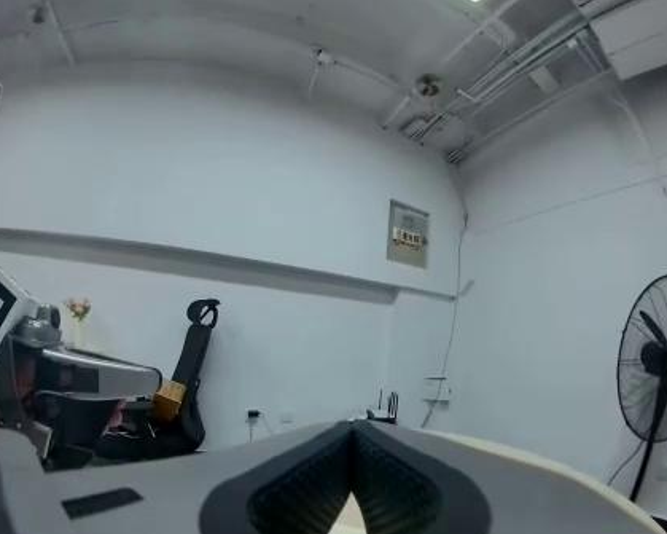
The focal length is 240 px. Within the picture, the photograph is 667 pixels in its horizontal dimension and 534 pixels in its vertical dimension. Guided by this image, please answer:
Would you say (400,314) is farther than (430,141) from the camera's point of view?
No

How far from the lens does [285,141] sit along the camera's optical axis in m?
1.812

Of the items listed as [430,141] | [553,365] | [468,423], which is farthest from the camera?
[430,141]

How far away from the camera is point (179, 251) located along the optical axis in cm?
149.9

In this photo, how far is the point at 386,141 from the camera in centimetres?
217.2

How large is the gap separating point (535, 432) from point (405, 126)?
9.396 feet

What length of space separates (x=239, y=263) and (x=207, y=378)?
2.680 feet

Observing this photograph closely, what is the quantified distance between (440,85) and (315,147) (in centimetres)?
106.3

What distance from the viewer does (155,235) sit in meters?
1.387

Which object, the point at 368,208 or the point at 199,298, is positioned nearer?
the point at 199,298

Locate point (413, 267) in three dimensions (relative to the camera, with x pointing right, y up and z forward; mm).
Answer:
(687, 9, 2021)

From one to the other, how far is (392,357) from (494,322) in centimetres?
92.8

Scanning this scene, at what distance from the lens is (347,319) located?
1.860 meters

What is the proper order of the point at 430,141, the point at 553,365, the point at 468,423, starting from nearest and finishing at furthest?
the point at 553,365
the point at 468,423
the point at 430,141

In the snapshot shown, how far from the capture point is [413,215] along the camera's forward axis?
2.132m

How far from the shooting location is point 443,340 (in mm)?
2023

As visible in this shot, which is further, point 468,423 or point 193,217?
point 468,423

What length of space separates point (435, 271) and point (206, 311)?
6.109 ft

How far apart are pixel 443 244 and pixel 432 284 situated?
1.413 feet

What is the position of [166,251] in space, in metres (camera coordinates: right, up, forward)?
(-1.132, 0.135, 1.483)

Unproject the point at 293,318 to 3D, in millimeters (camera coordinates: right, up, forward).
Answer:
(-293, -366, 1713)

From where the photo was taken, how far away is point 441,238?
7.206ft

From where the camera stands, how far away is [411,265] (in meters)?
2.021
